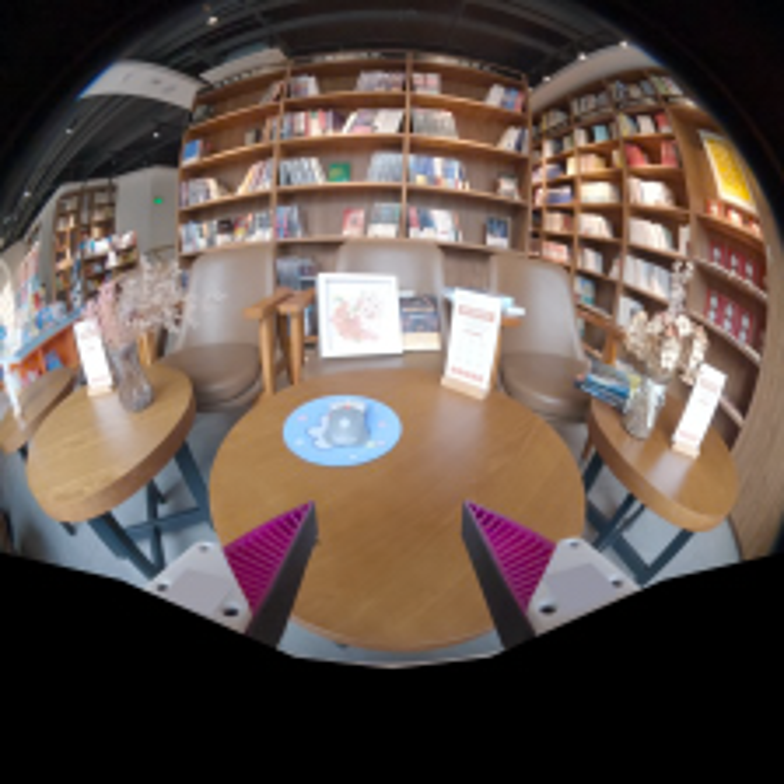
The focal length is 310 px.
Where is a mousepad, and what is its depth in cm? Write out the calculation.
Position in the image: (386, 428)
Endpoints: (285, 430), (400, 430)
Apparent size = 400 - 285 = 115 px
True size: about 20.0 cm
Distance = focal length * true size / apparent size = 310 * 20.0 / 115 = 53.9 cm
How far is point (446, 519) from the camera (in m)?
0.362
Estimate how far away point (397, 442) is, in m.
0.495
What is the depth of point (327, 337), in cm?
99.0
